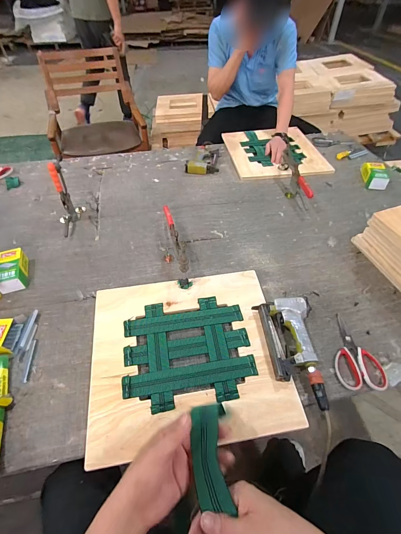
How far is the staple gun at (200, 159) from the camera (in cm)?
124.6
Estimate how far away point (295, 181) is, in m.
1.038
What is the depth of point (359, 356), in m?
0.631
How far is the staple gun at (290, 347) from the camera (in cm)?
62.5
